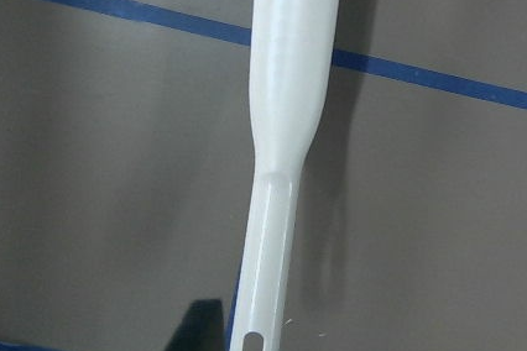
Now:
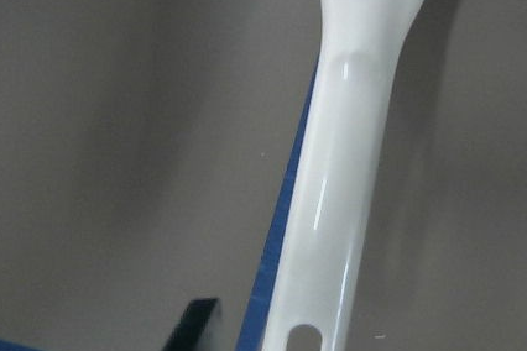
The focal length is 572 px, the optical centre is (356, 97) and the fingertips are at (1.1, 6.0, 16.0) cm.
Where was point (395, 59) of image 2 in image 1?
[299, 171]
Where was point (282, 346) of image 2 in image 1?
[240, 345]
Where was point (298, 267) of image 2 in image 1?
[247, 299]
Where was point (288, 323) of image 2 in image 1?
[243, 331]
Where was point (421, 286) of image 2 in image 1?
[347, 297]
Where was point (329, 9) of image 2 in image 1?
[257, 144]
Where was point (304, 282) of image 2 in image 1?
[251, 307]
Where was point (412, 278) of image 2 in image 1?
[340, 293]
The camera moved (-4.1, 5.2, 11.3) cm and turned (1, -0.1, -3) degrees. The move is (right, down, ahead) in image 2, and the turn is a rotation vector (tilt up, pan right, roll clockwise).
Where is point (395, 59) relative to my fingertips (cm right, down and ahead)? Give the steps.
In image 1: (299, 171)
Lens distortion: small
Without the rotation = (299, 171) rotated by (-1, 0.1, 3) degrees = (296, 178)
Disparity in y = 178 - 59 = 119 px
Pixels from centre = 178 - 97 = 81 px
Depth = (focal length · move down - pixels from centre · move ahead) / disparity = (572 · 5.2 - 81 · 11.3) / 119 = (2974.4 - 915.3) / 119 = 2059.1 / 119 = 17.3 cm
Right of the camera = (x - centre x) · depth / focal length = (395 - 356) · 17.3 / 572 = 1.2 cm
Down from the camera = (y - centre y) · depth / focal length = (59 - 97) · 17.3 / 572 = -1.1 cm
From the fingertips = (right, down, depth) - fingertips = (1.2, -1.1, 17.3) - (1.1, 6.0, 16.0) = (0.1, -7.1, 1.3) cm
Is that point where the fingertips would close? no
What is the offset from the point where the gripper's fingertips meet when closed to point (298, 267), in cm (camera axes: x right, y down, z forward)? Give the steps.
In image 1: (247, 299)
Lens distortion: small
Without the rotation = (247, 299) rotated by (-1, 0.1, 3) degrees = (237, 304)
Disparity in x = 237 - 298 = -61 px
Pixels from centre = 237 - 356 = -119 px
Depth = (focal length · move right - pixels from centre · move ahead) / disparity = (572 · (-4.1) - (-119) · 11.3) / (-61) = (-2345.2 - (-1344.7)) / (-61) = -1000.5 / (-61) = 16.4 cm
Right of the camera = (x - centre x) · depth / focal length = (298 - 356) · 16.4 / 572 = -1.7 cm
Down from the camera = (y - centre y) · depth / focal length = (267 - 97) · 16.4 / 572 = 4.9 cm
From the fingertips = (right, down, depth) - fingertips = (-1.7, 4.9, 16.4) - (1.1, 6.0, 16.0) = (-2.8, -1.1, 0.4) cm
Is that point where the fingertips would close? maybe
